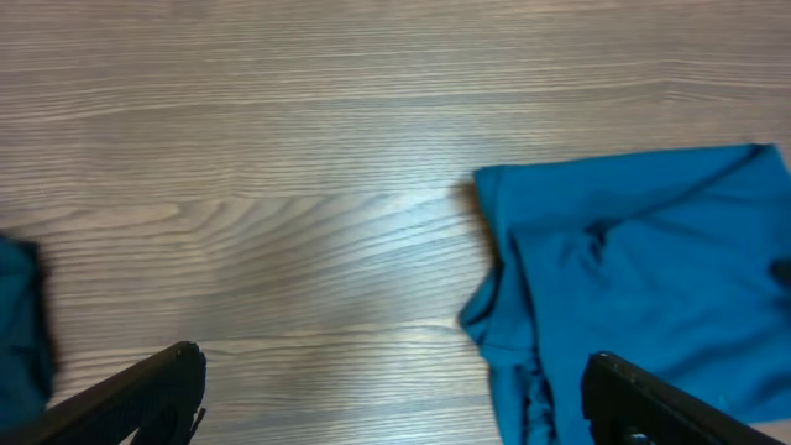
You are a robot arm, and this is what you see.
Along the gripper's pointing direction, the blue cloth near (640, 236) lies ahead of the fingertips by 26 centimetres.
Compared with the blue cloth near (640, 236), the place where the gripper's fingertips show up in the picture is lower.
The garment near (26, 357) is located 35 centimetres from the end effector's fingertips.
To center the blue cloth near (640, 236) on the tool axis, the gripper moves 23 centimetres right and 10 centimetres down.
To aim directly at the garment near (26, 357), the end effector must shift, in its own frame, down.
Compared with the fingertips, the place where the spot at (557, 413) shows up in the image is lower.
